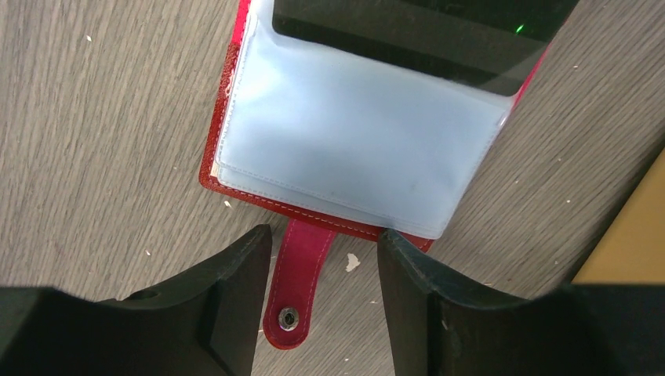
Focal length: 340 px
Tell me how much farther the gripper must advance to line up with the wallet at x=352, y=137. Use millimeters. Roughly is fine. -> 11 millimetres
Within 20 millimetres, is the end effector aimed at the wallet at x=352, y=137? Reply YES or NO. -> NO
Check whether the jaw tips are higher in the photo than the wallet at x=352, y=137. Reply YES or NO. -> NO
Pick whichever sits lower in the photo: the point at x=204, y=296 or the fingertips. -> the point at x=204, y=296
